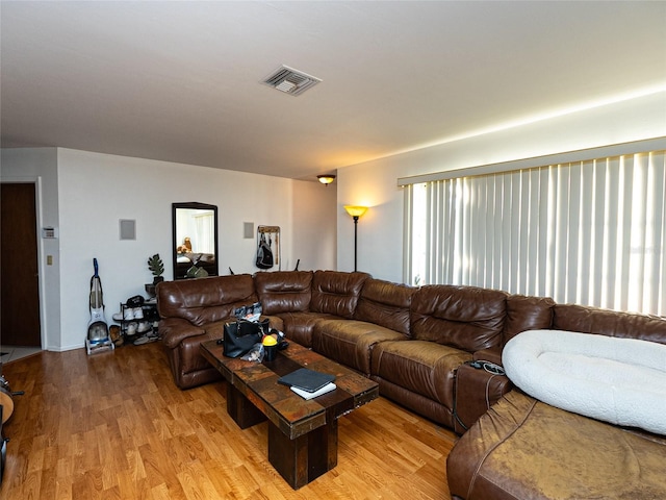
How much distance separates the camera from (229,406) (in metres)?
2.48

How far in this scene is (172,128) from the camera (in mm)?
3043

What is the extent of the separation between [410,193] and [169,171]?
335cm

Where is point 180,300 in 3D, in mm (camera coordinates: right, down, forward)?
(-1664, 551, 3479)

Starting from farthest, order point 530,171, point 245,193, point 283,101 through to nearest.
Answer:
point 245,193
point 530,171
point 283,101

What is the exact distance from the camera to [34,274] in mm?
3973

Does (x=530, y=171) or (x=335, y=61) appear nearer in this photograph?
(x=335, y=61)

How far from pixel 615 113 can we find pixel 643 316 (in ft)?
4.94

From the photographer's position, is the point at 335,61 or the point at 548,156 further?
the point at 548,156

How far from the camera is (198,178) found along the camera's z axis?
4746mm

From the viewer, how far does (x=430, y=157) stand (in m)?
3.66

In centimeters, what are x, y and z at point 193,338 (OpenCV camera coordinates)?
(-128, 81, 292)

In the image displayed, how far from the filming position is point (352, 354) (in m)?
3.00

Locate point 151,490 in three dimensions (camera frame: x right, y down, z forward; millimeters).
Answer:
(-991, 1309, 1739)

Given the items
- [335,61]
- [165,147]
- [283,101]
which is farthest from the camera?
[165,147]

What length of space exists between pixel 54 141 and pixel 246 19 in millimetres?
3303

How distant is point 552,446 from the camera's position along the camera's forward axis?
1364 mm

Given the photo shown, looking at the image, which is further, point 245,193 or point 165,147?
point 245,193

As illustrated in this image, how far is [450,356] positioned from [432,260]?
143 centimetres

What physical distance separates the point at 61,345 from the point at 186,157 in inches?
109

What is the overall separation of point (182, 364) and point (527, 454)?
264 cm

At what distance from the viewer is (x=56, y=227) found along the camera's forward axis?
3.79m

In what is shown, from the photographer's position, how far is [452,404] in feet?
7.37
